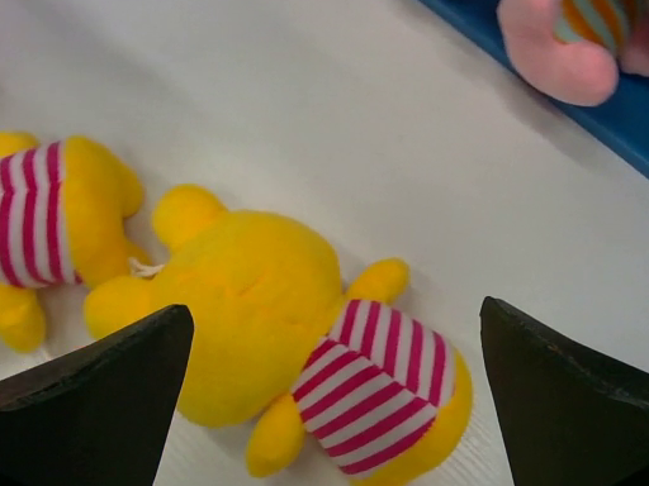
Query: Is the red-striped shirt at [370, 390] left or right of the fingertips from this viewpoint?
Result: right
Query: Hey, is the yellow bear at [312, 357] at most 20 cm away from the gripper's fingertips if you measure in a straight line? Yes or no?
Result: yes
